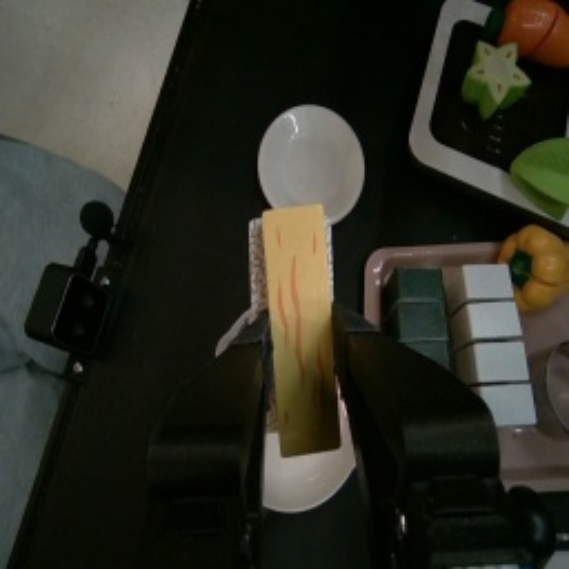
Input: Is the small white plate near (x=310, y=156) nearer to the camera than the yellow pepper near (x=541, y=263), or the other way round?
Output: From the camera's viewpoint, the closer of the yellow pepper near (x=541, y=263) and the small white plate near (x=310, y=156) is the yellow pepper.
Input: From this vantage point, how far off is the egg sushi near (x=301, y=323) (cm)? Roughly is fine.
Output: The photo places the egg sushi near (x=301, y=323) at a depth of 13 centimetres.
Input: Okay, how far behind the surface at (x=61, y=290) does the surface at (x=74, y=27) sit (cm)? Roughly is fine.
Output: The depth offset of the surface at (x=74, y=27) relative to the surface at (x=61, y=290) is 95 centimetres.
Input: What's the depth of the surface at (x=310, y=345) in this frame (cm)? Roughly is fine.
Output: In this image, the depth of the surface at (x=310, y=345) is roughly 13 centimetres.
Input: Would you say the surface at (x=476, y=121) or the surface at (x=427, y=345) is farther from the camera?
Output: Of the surface at (x=476, y=121) and the surface at (x=427, y=345), the one farther from the camera is the surface at (x=476, y=121).
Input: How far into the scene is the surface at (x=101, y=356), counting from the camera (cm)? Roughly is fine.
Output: The surface at (x=101, y=356) is at a depth of 29 centimetres.
